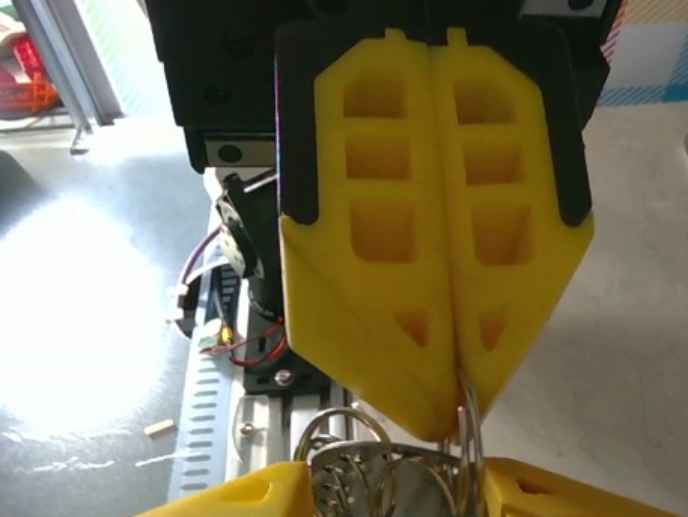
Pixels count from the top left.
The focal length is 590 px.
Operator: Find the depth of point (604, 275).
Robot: Estimated at 532 millimetres.
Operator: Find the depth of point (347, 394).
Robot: Estimated at 476 millimetres.
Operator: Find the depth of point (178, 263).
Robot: Estimated at 583 millimetres.
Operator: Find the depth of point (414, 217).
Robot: Estimated at 91 millimetres.
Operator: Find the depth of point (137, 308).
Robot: Estimated at 550 millimetres.
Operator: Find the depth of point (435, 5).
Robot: Estimated at 105 millimetres.
